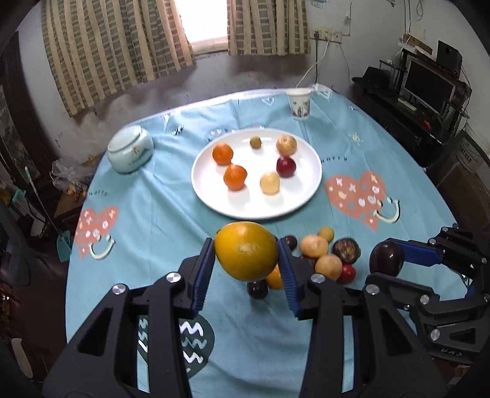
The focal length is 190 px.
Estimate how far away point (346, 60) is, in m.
0.922
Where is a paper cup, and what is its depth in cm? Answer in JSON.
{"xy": [299, 103], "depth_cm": 46.2}
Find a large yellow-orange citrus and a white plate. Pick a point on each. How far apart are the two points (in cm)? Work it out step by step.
Large yellow-orange citrus: pixel (246, 251), depth ≈ 10.2 cm
White plate: pixel (303, 196), depth ≈ 31.6 cm
Difference across the image ≈ 10.5 cm
Depth difference = 31.6 - 10.2 = 21.4 cm
Total distance = √(difference across the image² + depth difference²) = √(10.5² + 21.4²) = 23.8 cm
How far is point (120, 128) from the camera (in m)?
0.998
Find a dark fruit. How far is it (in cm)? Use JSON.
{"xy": [386, 258], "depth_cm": 9.5}
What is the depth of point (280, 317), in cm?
21.4
